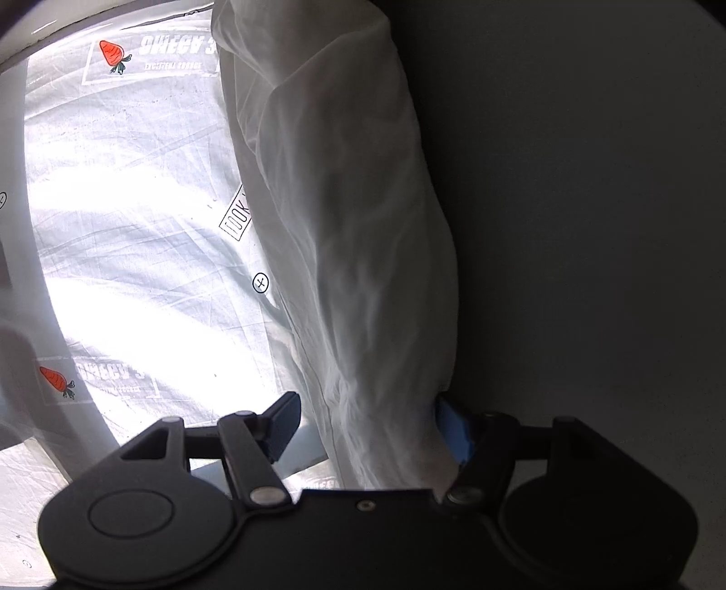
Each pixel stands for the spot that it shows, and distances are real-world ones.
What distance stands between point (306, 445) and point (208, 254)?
39.1 centimetres

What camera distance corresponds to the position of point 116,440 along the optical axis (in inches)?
16.06

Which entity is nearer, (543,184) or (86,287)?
(543,184)

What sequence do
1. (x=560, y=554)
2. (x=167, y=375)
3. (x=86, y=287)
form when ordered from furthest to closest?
(x=167, y=375) → (x=86, y=287) → (x=560, y=554)

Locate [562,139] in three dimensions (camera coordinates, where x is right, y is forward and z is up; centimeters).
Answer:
(6.2, 8.3, 5.6)

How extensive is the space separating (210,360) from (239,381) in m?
0.062

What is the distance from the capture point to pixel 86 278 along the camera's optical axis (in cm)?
34.8

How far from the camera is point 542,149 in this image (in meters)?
0.092

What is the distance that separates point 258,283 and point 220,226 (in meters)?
0.105

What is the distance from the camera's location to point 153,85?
1.059 ft

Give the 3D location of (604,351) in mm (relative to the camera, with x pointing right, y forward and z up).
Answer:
(82, 95, -13)

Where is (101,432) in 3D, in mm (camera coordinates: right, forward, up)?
(-441, 391, -195)

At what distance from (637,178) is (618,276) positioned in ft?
0.105

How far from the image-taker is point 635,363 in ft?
0.280

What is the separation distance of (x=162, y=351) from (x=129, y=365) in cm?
6.2

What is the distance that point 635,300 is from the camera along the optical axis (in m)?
0.080

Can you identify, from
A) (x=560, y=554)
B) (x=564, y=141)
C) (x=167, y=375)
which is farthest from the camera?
(x=167, y=375)

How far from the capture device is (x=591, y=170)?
0.079 meters

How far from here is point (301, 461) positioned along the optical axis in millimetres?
576

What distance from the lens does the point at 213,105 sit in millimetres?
382

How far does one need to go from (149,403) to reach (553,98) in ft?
1.904

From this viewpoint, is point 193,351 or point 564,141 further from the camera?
point 193,351

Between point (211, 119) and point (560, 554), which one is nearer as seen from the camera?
point (560, 554)
